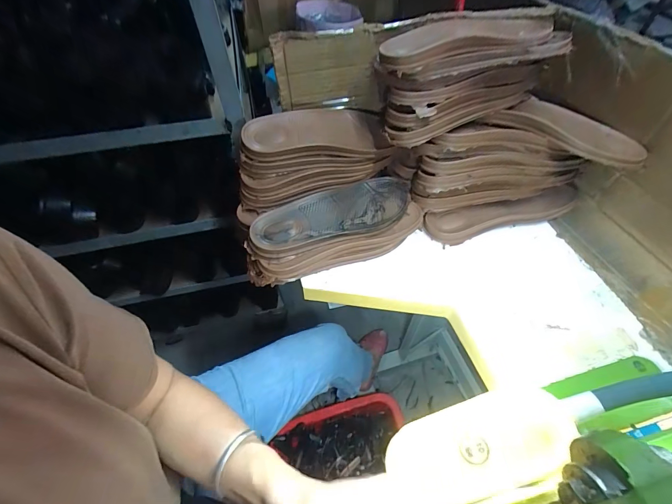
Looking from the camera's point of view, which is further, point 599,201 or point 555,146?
point 599,201

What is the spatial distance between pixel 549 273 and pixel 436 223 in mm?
198

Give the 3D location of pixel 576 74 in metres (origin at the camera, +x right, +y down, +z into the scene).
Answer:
(0.424, -0.312, 0.576)

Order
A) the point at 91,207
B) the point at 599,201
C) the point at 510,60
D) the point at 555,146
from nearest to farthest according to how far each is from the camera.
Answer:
the point at 510,60 < the point at 555,146 < the point at 599,201 < the point at 91,207

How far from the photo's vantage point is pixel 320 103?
633 mm

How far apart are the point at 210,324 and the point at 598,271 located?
3.623 ft

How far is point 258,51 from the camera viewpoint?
4.081 ft

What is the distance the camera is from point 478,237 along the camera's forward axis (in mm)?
557

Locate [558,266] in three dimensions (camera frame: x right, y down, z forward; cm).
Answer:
(36.5, 2.4, 53.6)

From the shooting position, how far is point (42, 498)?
0.18m

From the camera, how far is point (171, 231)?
78.9 cm

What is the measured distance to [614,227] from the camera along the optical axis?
0.55 m

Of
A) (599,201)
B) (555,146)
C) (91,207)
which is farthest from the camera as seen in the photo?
(91,207)

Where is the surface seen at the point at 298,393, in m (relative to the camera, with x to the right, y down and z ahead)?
(-0.068, 0.258, 0.594)

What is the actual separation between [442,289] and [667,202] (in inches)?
13.88

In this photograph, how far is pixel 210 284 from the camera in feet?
3.16

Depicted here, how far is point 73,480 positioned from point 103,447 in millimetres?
25

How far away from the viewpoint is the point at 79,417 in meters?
0.21

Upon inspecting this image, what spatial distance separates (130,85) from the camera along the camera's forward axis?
538 mm

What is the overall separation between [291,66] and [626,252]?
0.65 metres

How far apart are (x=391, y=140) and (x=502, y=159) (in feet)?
0.61

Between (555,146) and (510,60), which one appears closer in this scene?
(510,60)

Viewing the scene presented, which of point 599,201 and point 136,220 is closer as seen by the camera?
point 599,201
